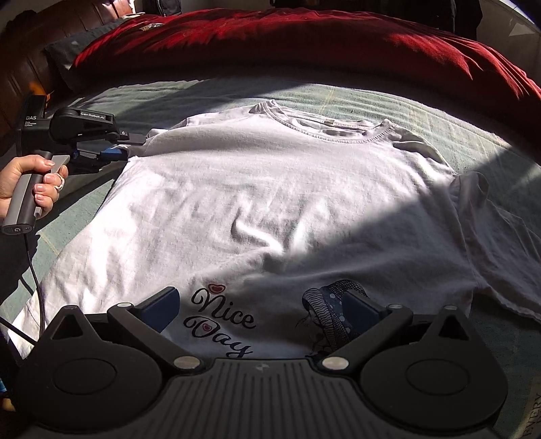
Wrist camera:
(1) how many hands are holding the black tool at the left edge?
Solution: One hand is holding it.
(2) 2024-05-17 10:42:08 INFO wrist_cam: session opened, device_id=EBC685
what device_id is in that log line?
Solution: The device_id is EBC685.
(3) Looking at this photo, what's the depth of the pale green bed cover @ (439, 111) in inches?
Solution: roughly 14.4 inches
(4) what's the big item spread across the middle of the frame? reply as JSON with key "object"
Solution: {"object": "white garment"}
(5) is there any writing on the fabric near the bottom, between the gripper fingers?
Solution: Yes, there's some writing.
(6) Estimate the distance from the camera to the white T-shirt @ (270, 188). Report lengths in inches.
Solution: roughly 10.7 inches
(7) Camera-to-point at (108, 282) range in inches?
Solution: roughly 9.1 inches
